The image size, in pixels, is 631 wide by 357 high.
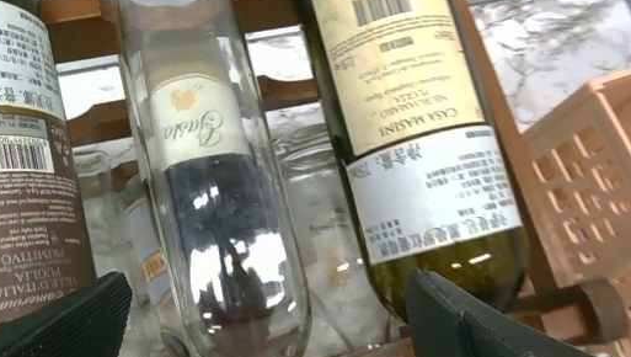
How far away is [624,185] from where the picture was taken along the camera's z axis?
10.98 inches

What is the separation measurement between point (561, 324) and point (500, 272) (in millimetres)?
53

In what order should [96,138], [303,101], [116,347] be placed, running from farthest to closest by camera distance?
[303,101], [96,138], [116,347]

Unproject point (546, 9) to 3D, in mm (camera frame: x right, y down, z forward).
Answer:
(274, -200, 657)

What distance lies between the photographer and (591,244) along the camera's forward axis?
12.35 inches

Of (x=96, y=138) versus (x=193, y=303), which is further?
(x=96, y=138)

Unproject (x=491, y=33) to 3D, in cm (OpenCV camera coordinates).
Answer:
(20.1, -16.5, 63.1)

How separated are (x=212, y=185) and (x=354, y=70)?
0.261 feet

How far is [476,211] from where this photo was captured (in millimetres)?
217

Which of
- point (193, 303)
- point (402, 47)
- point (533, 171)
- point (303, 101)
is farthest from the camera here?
point (303, 101)

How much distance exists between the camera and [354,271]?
485 mm

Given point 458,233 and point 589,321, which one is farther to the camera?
point 589,321

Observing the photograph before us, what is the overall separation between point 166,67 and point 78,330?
13.8 cm

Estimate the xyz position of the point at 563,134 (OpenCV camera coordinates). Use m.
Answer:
(0.140, -0.024, 0.307)

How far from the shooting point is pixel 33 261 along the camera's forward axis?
18.5 centimetres

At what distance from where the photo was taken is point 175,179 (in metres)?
0.211

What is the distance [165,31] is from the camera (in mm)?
227

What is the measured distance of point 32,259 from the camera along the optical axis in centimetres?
18.5

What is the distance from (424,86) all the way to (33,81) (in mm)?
159

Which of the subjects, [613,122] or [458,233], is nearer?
[458,233]

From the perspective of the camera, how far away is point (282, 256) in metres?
0.214

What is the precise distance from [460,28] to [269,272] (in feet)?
0.452

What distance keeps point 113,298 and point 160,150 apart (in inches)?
3.71
